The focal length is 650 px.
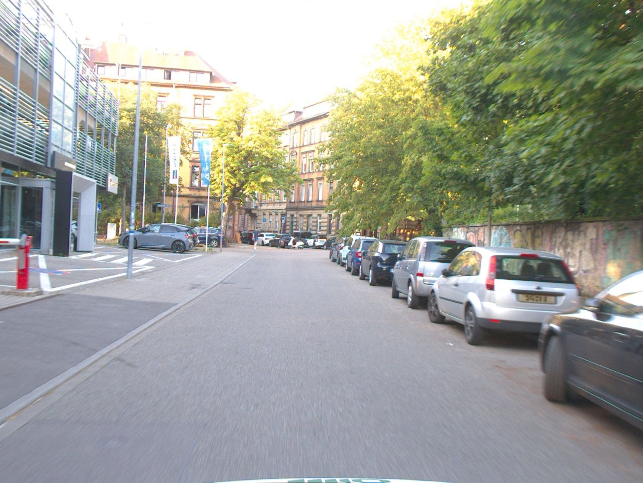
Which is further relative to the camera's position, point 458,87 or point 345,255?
point 345,255

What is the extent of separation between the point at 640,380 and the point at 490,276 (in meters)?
4.67

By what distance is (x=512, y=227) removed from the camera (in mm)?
22613

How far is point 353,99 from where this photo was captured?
34.3 meters

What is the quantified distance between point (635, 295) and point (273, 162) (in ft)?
174

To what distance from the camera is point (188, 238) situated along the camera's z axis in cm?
3761

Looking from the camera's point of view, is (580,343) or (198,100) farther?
(198,100)

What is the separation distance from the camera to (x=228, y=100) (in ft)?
195

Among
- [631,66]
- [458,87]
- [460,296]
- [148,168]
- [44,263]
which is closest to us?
[631,66]

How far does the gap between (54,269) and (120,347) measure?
11462 millimetres

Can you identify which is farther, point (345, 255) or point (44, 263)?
point (345, 255)

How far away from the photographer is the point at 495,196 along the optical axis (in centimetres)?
1918

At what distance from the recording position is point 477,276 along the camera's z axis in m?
10.2

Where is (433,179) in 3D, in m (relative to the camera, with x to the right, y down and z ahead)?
(3.60, -1.92, 21.06)

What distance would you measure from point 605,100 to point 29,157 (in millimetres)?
21942

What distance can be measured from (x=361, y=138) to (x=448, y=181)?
531 inches

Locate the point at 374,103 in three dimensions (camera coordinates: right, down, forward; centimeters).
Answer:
(271, -668, 3297)

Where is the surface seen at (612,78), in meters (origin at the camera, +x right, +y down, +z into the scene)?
(3.41, -1.82, 7.69)

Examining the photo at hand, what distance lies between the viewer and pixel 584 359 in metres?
6.04

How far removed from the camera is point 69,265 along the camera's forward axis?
819 inches

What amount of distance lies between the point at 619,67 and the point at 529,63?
1187mm

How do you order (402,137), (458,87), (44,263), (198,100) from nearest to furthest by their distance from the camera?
(458,87) < (44,263) < (402,137) < (198,100)

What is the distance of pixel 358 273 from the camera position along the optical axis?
2690 centimetres
